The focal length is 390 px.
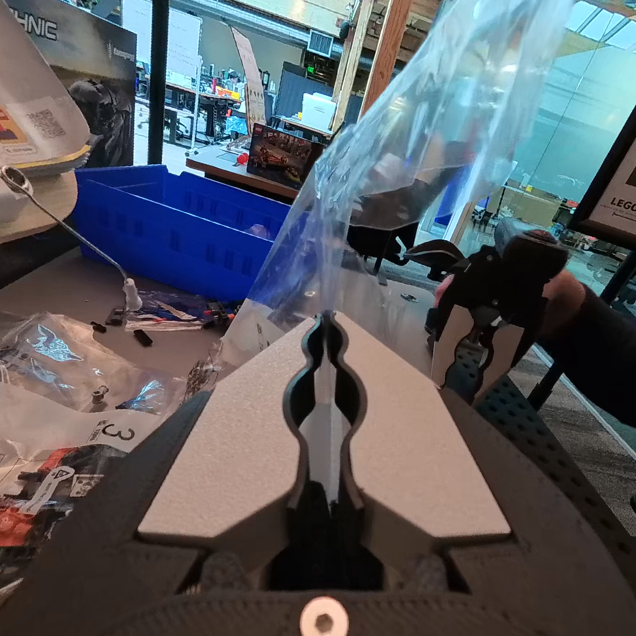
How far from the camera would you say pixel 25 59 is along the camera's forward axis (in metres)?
0.20

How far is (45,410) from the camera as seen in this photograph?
0.27m

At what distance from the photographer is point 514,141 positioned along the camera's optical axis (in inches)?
6.40

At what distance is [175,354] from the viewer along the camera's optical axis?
386 millimetres

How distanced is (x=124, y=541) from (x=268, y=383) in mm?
46

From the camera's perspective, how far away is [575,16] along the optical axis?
3590mm

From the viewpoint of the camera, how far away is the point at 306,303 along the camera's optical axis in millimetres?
180

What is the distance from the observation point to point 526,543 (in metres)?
0.06

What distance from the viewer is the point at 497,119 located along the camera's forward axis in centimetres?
15.7

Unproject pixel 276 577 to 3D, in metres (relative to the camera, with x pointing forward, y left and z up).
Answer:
(0.212, 0.024, -0.154)

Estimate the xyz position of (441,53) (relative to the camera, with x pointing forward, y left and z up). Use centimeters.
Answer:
(15.7, -4.7, 9.8)

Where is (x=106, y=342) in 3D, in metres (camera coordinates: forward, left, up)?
(0.375, 0.202, -0.028)

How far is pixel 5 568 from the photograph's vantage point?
0.580 ft

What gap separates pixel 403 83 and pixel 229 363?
0.502 feet
